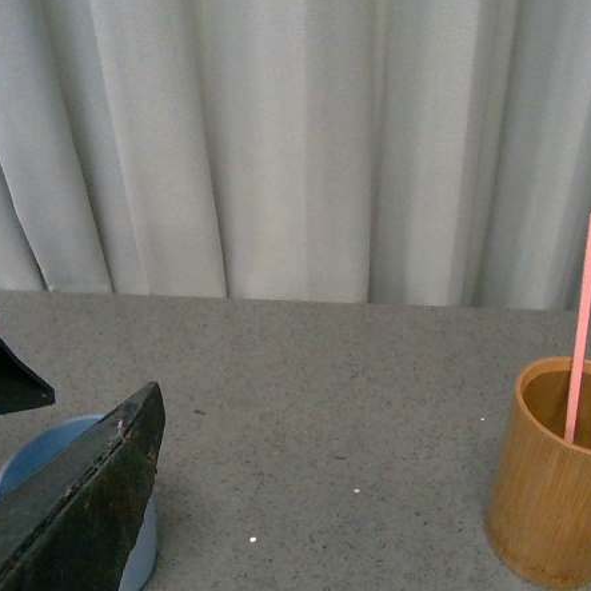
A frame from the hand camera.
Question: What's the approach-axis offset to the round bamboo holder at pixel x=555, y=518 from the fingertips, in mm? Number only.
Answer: 123

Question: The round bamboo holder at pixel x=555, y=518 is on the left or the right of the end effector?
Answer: right

